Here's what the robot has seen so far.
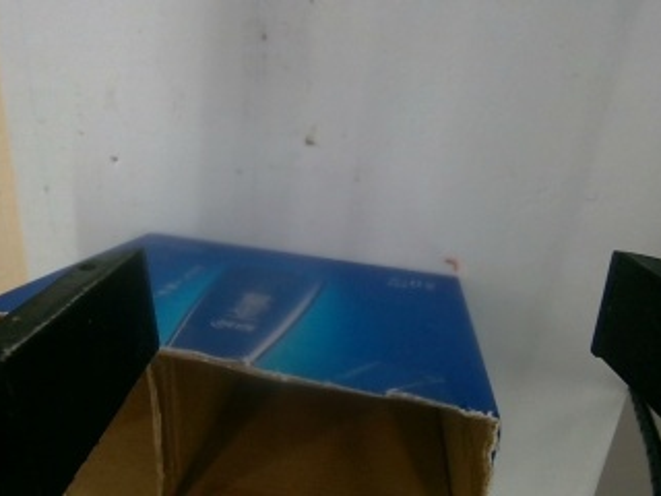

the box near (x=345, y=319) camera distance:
244 mm
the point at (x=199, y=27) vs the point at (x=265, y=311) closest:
The point at (x=265, y=311)
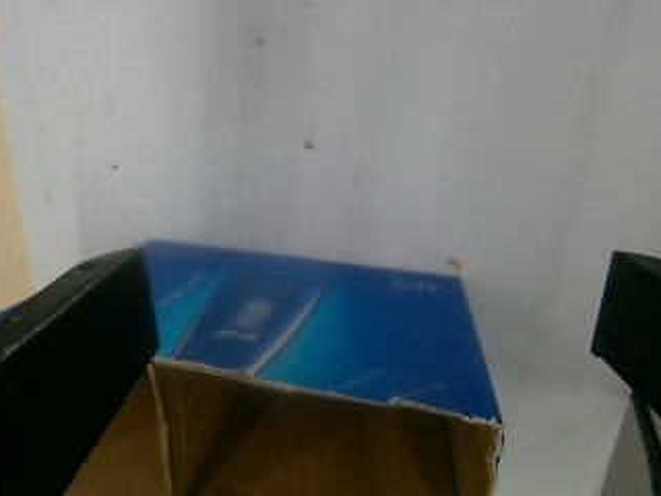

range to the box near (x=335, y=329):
238 mm
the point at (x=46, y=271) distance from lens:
385 mm
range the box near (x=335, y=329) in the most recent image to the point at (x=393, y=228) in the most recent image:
114 mm
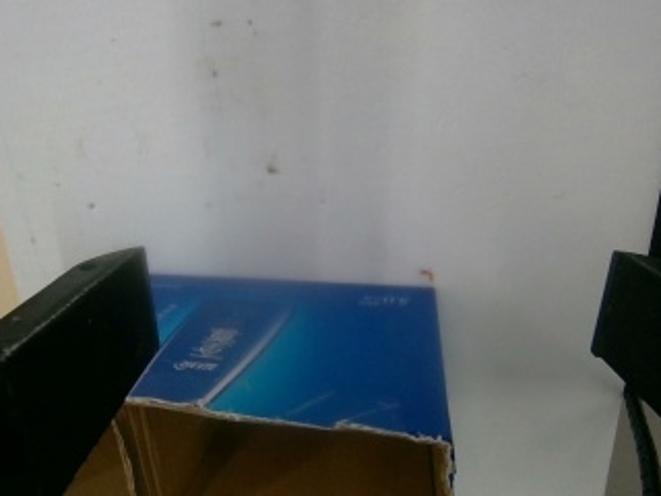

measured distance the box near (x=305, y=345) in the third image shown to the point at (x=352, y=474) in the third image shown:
97 mm
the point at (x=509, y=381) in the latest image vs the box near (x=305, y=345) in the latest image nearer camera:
The box near (x=305, y=345) in the latest image
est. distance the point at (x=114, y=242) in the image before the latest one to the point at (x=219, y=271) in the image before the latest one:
121 mm
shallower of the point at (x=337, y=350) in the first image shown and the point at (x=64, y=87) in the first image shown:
The point at (x=337, y=350) in the first image shown
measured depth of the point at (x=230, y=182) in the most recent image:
331 mm
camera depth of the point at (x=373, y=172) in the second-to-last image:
317 mm
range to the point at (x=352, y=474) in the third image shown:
278 mm
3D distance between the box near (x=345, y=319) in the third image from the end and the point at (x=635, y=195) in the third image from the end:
214 mm
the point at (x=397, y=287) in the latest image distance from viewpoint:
326 mm
